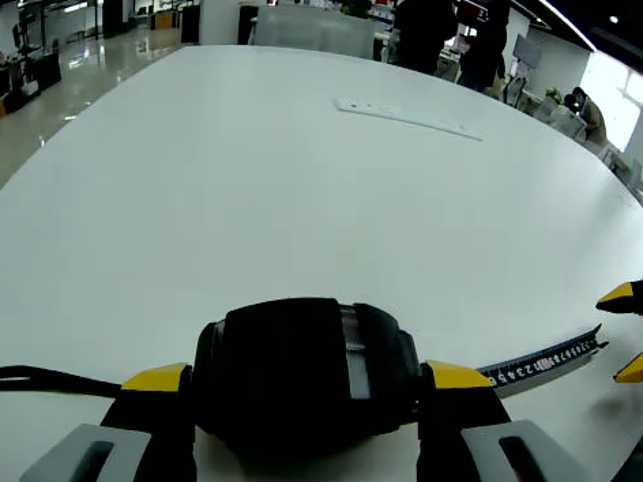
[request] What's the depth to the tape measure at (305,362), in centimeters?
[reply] I'd say 7.5 cm.
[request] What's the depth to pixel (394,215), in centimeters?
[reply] I'd say 25.7 cm.
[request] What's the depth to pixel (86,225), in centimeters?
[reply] I'd say 18.5 cm.
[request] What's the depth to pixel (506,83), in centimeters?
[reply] I'd say 288.8 cm.
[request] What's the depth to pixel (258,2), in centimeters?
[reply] I'd say 387.6 cm.
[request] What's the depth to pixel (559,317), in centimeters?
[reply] I'd say 20.0 cm.
